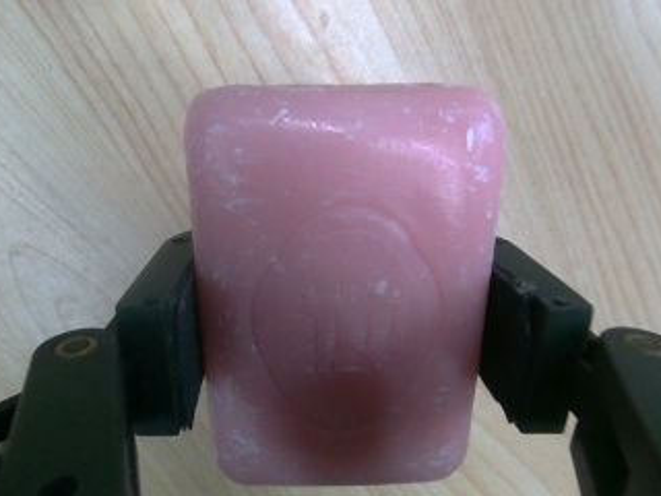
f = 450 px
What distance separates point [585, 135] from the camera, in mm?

152mm

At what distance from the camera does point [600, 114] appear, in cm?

15cm

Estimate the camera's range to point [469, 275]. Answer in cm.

7cm

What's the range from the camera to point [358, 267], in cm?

7cm

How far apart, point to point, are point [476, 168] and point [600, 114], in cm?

11cm

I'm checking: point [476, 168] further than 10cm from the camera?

nope

